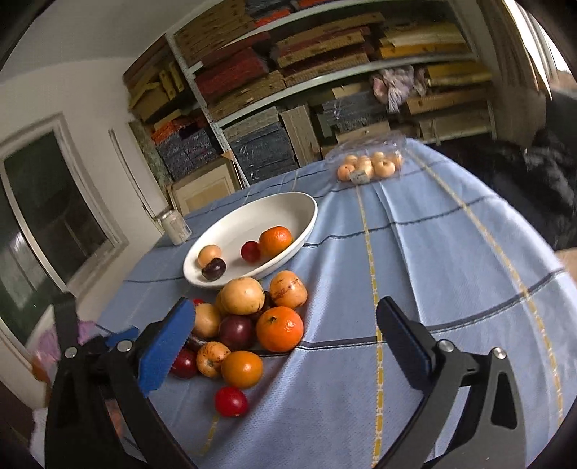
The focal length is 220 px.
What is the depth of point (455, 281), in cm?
17.0
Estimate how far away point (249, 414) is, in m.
0.146
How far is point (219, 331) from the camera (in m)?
0.213
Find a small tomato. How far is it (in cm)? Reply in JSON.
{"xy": [231, 401], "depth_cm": 14.7}
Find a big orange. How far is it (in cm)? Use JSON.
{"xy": [280, 329], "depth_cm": 18.7}
